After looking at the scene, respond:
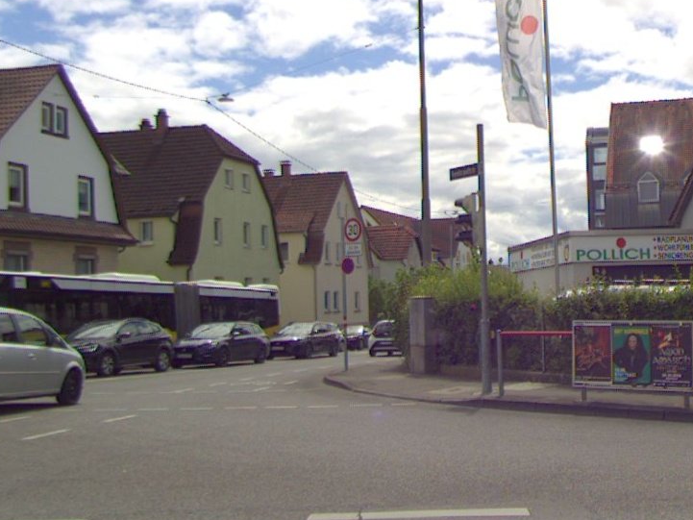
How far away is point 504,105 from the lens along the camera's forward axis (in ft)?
83.2

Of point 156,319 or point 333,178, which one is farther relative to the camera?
point 333,178

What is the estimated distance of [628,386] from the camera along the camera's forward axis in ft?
43.9

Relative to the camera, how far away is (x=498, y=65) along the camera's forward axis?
2530 cm

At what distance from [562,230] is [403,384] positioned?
10.4m

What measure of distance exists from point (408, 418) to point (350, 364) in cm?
1063

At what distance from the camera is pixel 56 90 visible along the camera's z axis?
129 feet

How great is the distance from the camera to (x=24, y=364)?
53.0 ft

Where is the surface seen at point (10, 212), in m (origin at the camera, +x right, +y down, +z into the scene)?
(-11.54, -1.59, 36.09)

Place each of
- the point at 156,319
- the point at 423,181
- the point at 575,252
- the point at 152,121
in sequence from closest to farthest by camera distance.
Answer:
the point at 575,252
the point at 423,181
the point at 156,319
the point at 152,121

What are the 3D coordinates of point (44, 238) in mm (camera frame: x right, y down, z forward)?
(-11045, -773, 38369)

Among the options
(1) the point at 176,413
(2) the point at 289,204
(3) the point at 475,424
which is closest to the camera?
(3) the point at 475,424

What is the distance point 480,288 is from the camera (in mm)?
17745

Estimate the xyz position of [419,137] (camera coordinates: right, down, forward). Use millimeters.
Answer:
(2299, -3605, 29264)

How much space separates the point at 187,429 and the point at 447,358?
844 centimetres

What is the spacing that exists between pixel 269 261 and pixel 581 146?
63.4 ft

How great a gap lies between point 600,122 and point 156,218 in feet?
85.2

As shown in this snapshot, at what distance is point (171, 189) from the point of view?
4870 cm

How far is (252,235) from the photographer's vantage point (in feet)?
176

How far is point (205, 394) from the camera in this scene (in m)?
16.7

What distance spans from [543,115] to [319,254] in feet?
123

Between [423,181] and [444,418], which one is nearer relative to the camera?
[444,418]

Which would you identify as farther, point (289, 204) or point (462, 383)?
point (289, 204)
